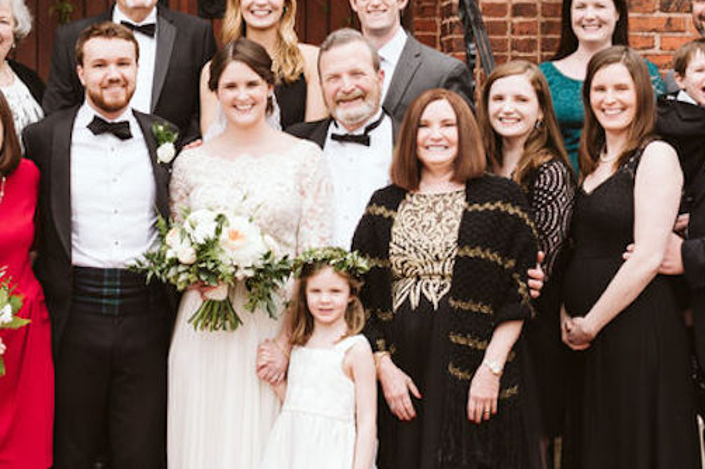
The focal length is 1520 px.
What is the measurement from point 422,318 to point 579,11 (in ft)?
5.10

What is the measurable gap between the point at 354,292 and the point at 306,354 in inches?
9.9

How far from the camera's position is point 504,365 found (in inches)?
192

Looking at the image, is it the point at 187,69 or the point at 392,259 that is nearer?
the point at 392,259

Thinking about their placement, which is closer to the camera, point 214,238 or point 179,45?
point 214,238

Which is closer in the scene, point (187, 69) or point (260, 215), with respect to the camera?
point (260, 215)

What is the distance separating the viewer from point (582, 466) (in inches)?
198

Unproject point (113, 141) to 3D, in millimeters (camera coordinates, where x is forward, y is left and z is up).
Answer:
(5034, 802, 313)

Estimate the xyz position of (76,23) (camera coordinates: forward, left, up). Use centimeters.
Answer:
(569, 105, 80)

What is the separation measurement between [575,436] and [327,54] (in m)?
1.50

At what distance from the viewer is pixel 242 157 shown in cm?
503

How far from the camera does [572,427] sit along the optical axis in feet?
16.7

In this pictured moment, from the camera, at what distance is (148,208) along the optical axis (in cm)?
504

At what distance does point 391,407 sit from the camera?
4867mm

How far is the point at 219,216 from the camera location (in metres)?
4.77

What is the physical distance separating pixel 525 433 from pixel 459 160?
89 centimetres

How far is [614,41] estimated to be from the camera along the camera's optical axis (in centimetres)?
598

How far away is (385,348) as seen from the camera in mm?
4878

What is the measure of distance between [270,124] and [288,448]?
1.14 m

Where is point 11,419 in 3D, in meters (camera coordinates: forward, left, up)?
(4.83, 1.10, -0.60)

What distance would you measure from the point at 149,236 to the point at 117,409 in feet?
1.93
